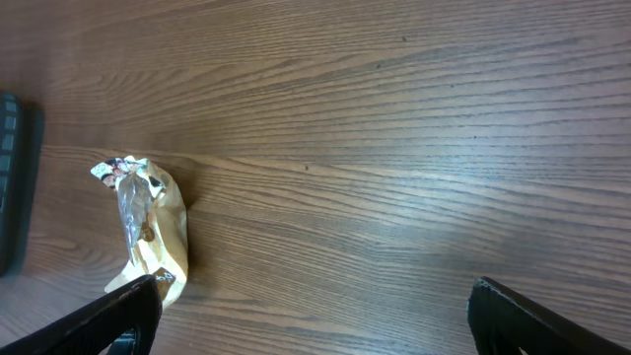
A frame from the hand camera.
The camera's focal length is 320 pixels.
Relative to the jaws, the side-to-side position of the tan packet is 189 mm left.
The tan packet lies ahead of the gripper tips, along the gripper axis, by 249 mm.
